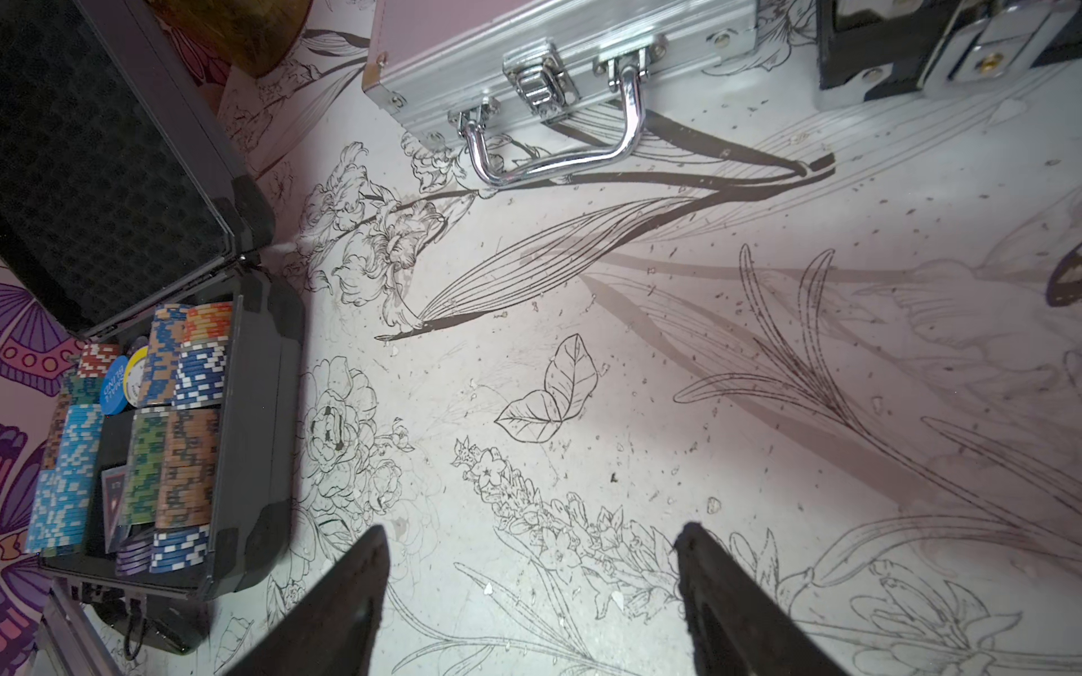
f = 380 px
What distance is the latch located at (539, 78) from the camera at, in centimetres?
Around 19.8 cm.
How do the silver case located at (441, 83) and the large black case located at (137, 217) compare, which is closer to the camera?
The silver case is in front.
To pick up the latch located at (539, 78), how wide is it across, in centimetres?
I'd say 2.7 cm.
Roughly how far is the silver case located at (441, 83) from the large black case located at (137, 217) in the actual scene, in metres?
Roughly 0.293 m.
